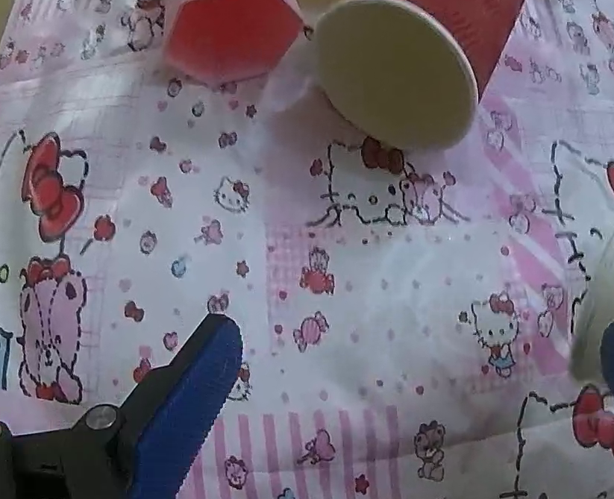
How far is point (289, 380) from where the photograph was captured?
182 mm

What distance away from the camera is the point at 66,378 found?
0.169m

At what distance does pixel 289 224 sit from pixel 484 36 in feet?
0.415

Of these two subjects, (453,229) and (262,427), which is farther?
(453,229)

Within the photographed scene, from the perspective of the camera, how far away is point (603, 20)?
276mm

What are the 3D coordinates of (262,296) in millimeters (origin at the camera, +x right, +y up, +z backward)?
(-20, -20, -197)

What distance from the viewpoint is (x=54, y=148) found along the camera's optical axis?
209 mm

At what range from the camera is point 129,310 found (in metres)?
0.182

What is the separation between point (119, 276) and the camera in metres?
0.188

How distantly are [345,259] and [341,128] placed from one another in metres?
0.074

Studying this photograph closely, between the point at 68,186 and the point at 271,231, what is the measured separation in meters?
0.105

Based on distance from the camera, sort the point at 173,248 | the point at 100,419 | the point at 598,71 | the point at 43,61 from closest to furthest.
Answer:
1. the point at 100,419
2. the point at 173,248
3. the point at 43,61
4. the point at 598,71

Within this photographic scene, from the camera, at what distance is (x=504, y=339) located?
0.634ft

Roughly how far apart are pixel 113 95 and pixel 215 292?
0.120m

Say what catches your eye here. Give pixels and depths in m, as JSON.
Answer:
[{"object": "large red ribbed paper cup", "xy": [433, 28], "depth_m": 0.159}]

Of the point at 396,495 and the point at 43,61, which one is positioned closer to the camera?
the point at 396,495

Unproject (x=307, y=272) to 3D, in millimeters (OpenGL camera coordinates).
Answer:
(0, -10, -205)

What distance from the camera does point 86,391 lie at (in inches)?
6.55
